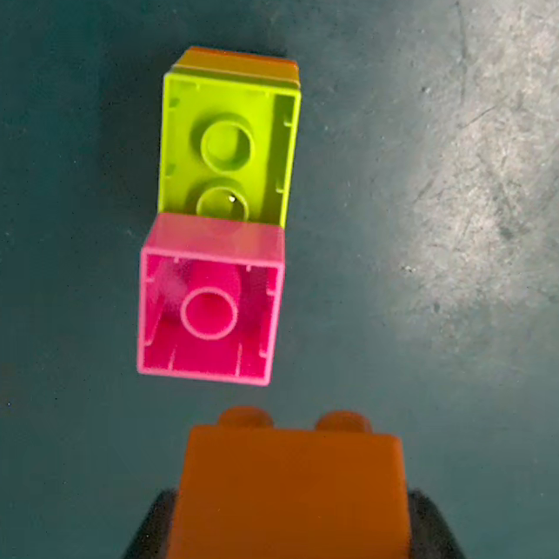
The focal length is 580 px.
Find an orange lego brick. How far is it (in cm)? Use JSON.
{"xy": [293, 526], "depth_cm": 7.7}
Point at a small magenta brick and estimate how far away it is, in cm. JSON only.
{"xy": [212, 265], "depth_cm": 13.9}
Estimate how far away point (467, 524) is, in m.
0.243
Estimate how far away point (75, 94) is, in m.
0.172
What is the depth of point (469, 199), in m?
0.190
